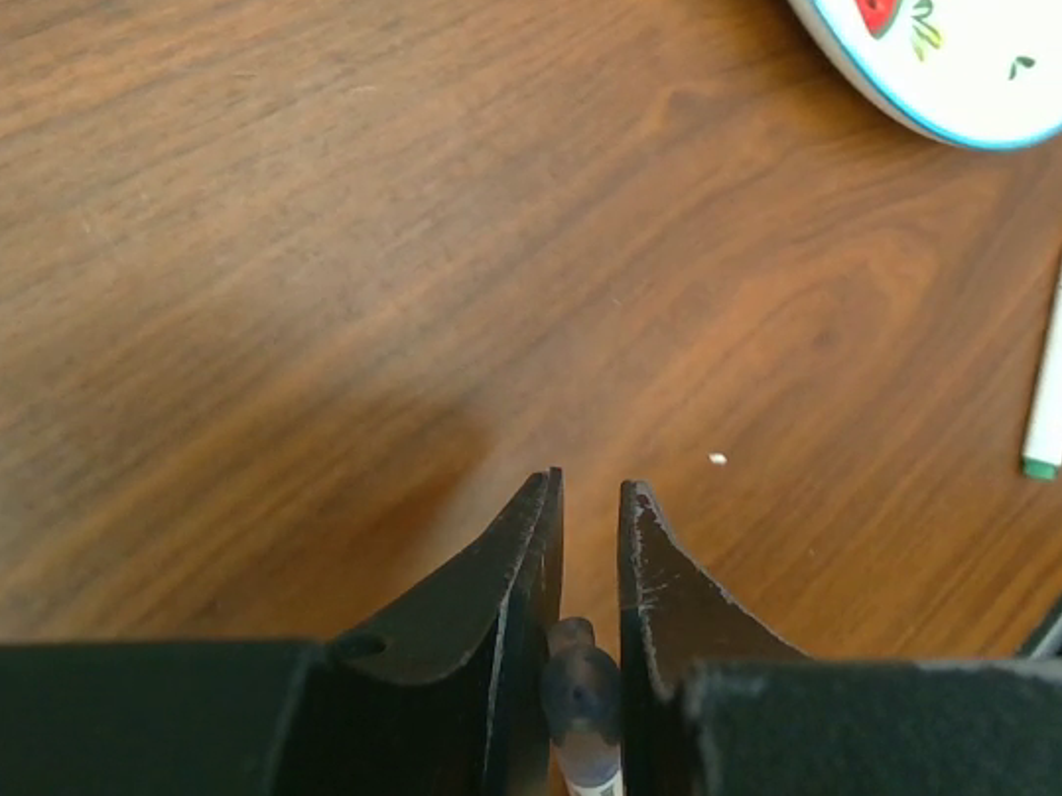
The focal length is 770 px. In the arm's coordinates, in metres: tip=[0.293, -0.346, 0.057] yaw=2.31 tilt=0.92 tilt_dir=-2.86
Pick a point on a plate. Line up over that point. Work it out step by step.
Plate: at (978, 10)
Going straight down, the gripper lands at: (507, 460)
Error right in the picture: about 0.163 m
Error up in the picture: about 0.138 m
Picture right, in the arm's axes = (cos(yaw), sin(yaw)) = (cos(2.31), sin(2.31)) = (-0.674, 0.739)
Picture up, in the arm's axes = (-sin(yaw), cos(yaw)) = (-0.739, -0.674)
Move = error right * picture right + error up * picture up = 0.163 * (-0.674, 0.739) + 0.138 * (-0.739, -0.674) = (-0.212, 0.027) m
Goal = tip + move = (0.293, -0.346) + (-0.212, 0.027) = (0.081, -0.319) m
Distance to move = sqrt((-0.212)^2 + 0.027^2) = 0.214 m
Lined up before moving (within 0.02 m)? 0.214 >= 0.02, so no
